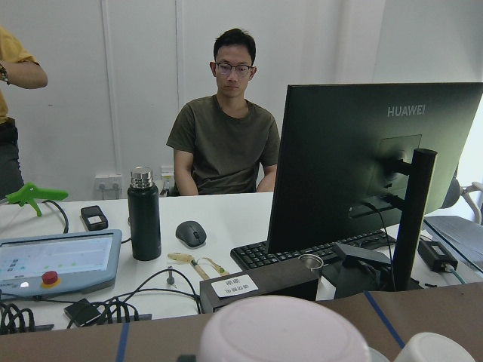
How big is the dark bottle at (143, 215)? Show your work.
Real size ≈ 23.1 cm
Edge pixels: (141, 166), (146, 260)
Apparent size = √((146 − 141)² + (260 − 166)²) = 94 px
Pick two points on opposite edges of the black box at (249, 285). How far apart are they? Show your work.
Real size ≈ 23.7 cm
Edge pixels: (200, 291), (318, 277)
Apparent size = √((318 − 200)² + (291 − 277)²) = 119 px
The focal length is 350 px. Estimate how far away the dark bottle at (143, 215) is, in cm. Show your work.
Distance = focal length × real size / apparent size = 350 × 23.1 / 94 = 86.0 cm
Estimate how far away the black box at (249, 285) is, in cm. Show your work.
Distance = focal length × real size / apparent size = 350 × 23.7 / 119 = 69.7 cm
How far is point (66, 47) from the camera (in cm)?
204.6
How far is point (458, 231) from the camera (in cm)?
168.9
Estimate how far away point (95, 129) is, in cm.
224.1
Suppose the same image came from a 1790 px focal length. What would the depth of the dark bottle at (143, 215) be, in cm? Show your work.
Distance = focal length × real size / apparent size = 1790 × 23.1 / 94 = 439.9 cm
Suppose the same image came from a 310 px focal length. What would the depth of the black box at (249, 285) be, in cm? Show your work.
Distance = focal length × real size / apparent size = 310 × 23.7 / 119 = 61.7 cm
